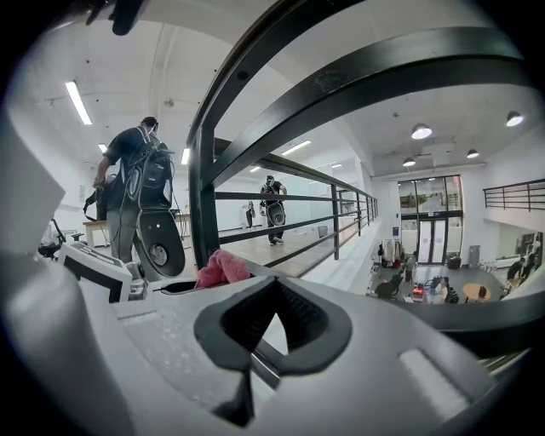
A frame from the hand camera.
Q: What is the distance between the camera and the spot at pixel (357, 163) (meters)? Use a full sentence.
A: The spot at pixel (357, 163) appears at a camera distance of 3.541 m.
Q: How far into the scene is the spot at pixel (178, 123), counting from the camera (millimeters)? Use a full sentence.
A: The camera sees the spot at pixel (178, 123) at a depth of 2616 mm.
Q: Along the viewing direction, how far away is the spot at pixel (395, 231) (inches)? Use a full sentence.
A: In camera coordinates, the spot at pixel (395, 231) has a depth of 190.8 in.
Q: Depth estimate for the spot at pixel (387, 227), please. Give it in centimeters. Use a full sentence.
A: The distance from the camera to the spot at pixel (387, 227) is 513.7 cm.
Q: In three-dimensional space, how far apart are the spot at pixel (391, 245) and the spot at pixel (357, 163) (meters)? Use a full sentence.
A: Between the spot at pixel (391, 245) and the spot at pixel (357, 163), the distance is 4.406 m.
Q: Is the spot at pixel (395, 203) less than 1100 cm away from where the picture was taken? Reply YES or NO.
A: YES
